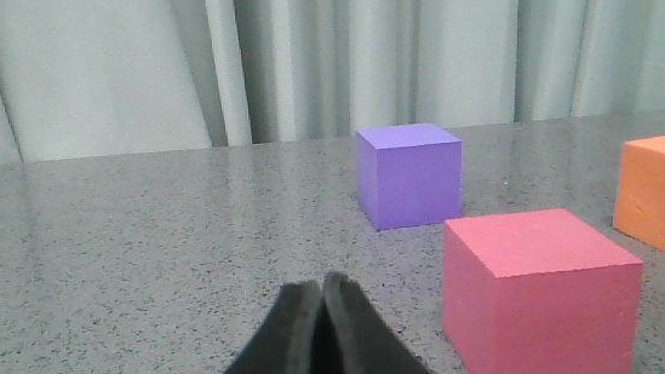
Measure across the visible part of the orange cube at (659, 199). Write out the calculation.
Actual span ≈ 7.0 cm
Edge pixels: (659, 136), (659, 248)
Span in the image = 248 - 136 = 112 px
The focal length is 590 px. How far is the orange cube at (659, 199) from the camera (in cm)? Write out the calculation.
Distance = focal length · actual span / span in the image = 590 · 7.0 / 112 = 36.9 cm
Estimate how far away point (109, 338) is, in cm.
30.4
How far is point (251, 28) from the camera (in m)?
0.641
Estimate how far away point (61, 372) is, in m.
0.278
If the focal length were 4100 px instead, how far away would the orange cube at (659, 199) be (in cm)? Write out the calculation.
Distance = focal length · actual span / span in the image = 4100 · 7.0 / 112 = 256.2 cm
